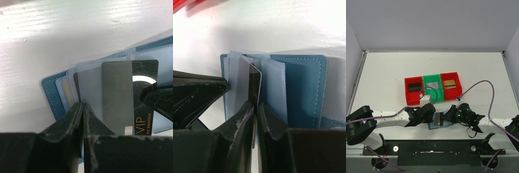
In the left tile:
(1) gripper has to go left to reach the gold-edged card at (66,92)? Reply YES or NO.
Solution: YES.
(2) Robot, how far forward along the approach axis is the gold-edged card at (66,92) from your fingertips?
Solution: 0.9 centimeters or so.
